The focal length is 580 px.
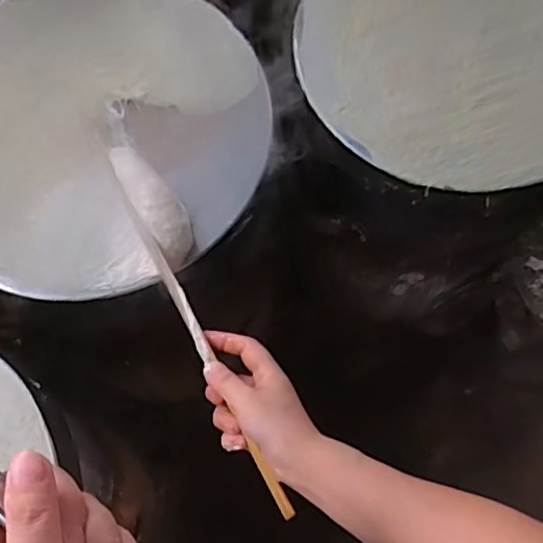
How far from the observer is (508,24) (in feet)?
2.297

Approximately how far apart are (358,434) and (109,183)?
0.976 m

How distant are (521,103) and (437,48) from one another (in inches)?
4.34

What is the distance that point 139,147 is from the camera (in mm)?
596

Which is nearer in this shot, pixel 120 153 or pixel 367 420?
pixel 120 153

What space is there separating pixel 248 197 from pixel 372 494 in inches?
11.93

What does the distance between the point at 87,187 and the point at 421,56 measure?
1.282 ft

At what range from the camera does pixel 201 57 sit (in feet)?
2.070

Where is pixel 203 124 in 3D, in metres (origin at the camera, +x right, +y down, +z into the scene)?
(-0.069, -0.143, 0.609)

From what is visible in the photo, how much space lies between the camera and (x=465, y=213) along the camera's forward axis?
26.89 inches

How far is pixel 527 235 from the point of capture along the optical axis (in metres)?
1.076

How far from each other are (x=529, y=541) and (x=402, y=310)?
68.4cm

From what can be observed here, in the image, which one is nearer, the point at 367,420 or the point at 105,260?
the point at 105,260

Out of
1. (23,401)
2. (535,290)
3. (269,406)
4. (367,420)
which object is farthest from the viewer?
(367,420)

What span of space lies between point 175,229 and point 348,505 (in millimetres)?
280

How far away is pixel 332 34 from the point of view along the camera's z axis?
2.299 feet

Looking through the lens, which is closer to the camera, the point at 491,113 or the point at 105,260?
the point at 105,260

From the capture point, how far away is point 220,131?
0.606 meters

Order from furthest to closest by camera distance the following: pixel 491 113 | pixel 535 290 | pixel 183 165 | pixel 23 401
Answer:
pixel 535 290, pixel 491 113, pixel 183 165, pixel 23 401

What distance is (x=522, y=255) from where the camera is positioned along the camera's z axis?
1.076 m

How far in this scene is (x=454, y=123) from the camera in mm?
662

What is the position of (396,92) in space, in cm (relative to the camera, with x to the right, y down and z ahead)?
(13.4, -18.9, 67.5)

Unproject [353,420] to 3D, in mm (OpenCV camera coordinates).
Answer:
(192, 354, 1348)
